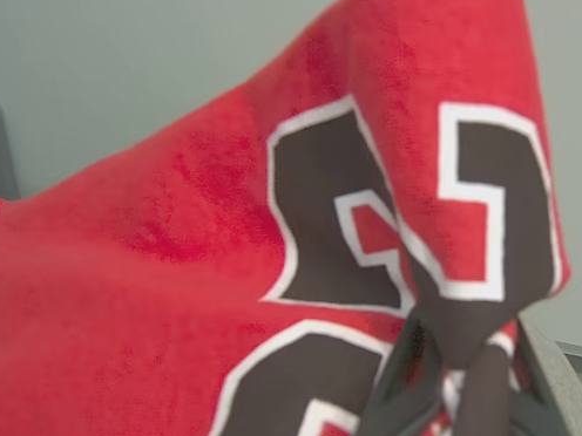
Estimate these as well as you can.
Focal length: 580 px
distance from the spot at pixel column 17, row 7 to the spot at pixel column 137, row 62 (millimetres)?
They're about 85 millimetres apart.

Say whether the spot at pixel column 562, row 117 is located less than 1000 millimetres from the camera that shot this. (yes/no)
yes

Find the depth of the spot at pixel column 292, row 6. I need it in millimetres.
The camera is 471 millimetres from the spot at pixel column 292, row 6.

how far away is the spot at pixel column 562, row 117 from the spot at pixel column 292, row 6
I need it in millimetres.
Close to 244 millimetres.

